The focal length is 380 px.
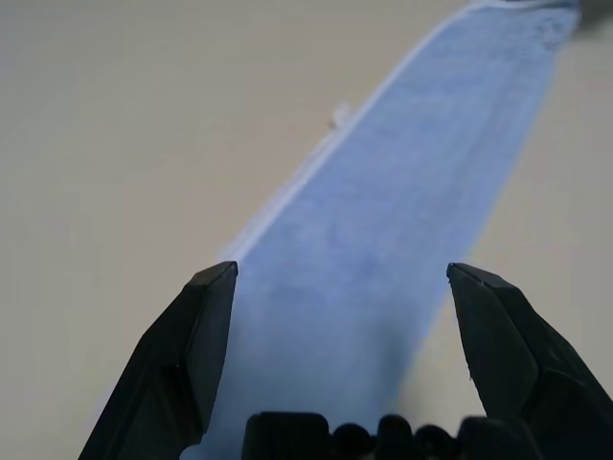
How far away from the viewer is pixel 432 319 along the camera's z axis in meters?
0.16

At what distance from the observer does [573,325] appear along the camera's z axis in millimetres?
156

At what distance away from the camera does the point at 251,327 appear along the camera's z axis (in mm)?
159

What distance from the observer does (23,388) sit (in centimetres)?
15.5

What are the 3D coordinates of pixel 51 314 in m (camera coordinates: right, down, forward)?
(-0.118, 0.038, 0.174)

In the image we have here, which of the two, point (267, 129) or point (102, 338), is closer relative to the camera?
point (102, 338)

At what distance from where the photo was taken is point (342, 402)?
14.1 cm

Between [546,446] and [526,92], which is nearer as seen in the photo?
[546,446]

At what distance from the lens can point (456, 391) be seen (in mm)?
145

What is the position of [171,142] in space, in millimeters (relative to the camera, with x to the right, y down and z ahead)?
(-84, -57, 237)

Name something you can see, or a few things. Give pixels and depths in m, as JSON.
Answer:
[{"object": "towel", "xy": [402, 221], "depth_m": 0.185}]

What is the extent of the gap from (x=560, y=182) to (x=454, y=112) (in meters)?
0.07

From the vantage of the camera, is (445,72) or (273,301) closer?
(273,301)

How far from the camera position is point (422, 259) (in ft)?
0.57

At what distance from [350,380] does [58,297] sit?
142 mm

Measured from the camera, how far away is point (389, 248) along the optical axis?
17.7 cm

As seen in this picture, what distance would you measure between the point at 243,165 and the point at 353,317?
0.366 ft

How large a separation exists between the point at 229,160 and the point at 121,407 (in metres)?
0.18
